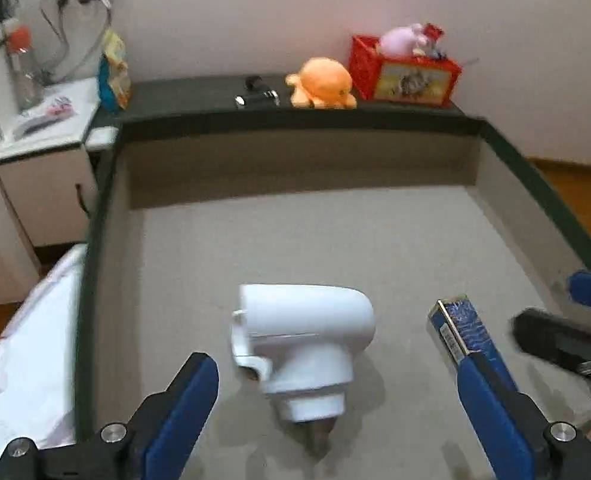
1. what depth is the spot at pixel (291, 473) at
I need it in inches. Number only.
5.3
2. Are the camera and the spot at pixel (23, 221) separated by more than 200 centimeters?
nope
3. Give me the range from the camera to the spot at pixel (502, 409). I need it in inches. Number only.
2.8
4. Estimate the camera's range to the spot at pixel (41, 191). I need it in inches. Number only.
32.9
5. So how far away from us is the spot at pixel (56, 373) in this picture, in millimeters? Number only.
153
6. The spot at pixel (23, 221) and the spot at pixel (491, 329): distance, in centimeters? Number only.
117.8
